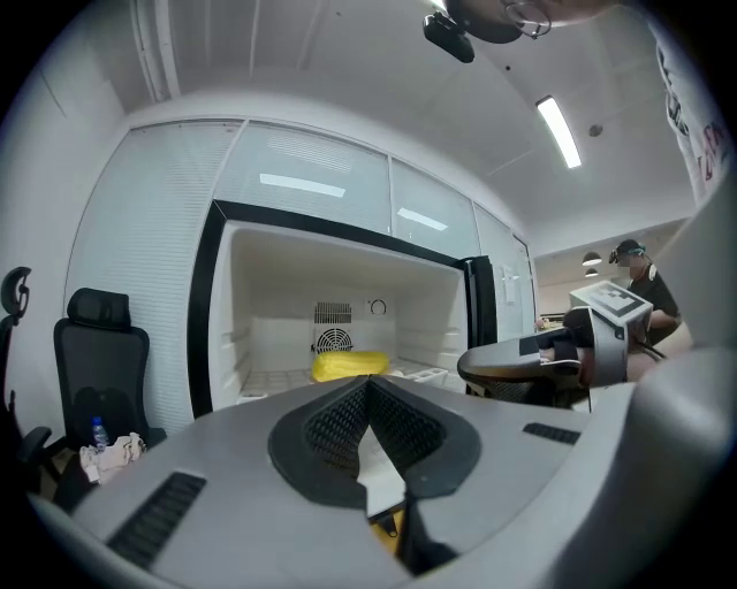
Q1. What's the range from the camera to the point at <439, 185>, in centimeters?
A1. Roughly 137.9 cm from the viewpoint.

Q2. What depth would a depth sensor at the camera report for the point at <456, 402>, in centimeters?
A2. It's about 6.9 cm away.

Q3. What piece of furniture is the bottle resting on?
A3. A black office chair

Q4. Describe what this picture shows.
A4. A wide-angle view past a gripper's dark, textured jaws into an open white compartment with a yellow item inside, in an office-like room with glass partitions, black chairs and a person in the background.

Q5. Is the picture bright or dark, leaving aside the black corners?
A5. Bright

